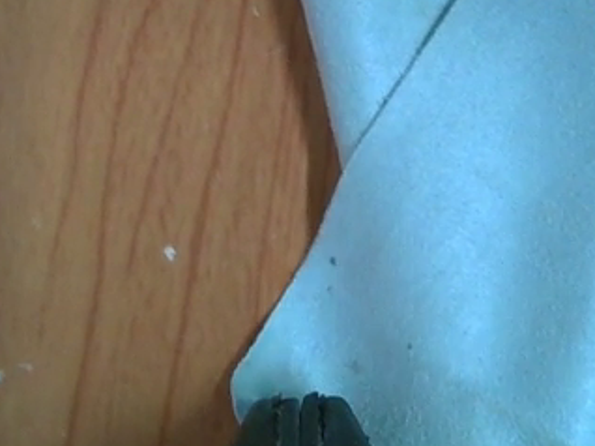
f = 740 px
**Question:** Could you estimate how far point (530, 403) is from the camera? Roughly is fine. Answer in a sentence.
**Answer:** The depth is 9 cm.

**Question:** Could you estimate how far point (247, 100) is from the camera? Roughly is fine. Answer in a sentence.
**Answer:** The depth is 11 cm.

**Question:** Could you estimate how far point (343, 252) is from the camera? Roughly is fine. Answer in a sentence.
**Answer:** The depth is 10 cm.

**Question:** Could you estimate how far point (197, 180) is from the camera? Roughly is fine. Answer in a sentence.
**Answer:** The depth is 10 cm.

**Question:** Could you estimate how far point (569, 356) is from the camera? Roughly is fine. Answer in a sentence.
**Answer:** The depth is 9 cm.

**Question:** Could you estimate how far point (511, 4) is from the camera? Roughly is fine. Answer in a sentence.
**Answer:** The depth is 10 cm.

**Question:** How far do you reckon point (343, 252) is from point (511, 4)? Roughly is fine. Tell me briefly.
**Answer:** Approximately 4 cm.

